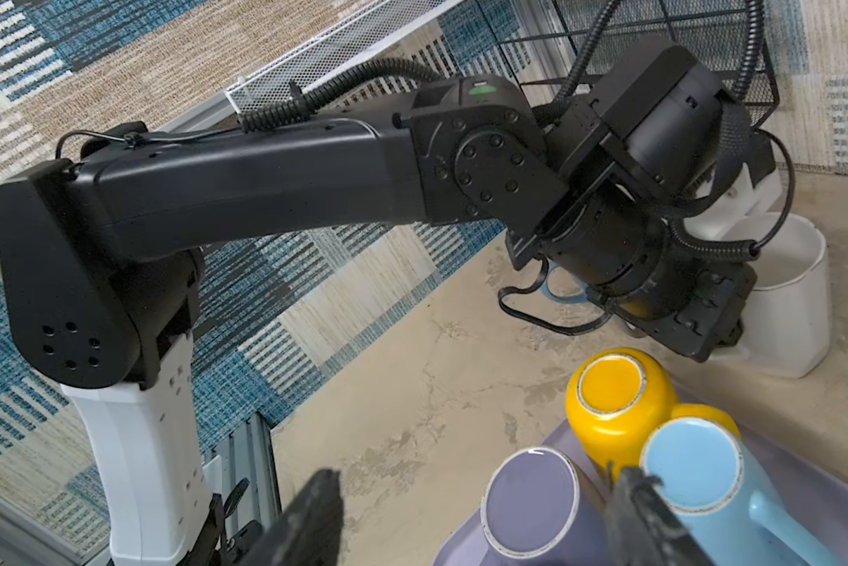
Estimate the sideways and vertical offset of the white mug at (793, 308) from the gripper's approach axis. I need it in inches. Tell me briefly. Shift 9.4 inches right and 4.8 inches down.
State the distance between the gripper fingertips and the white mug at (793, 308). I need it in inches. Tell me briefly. Something like 13.9 inches.
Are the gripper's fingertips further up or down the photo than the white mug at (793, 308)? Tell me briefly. The gripper's fingertips are further down in the photo.
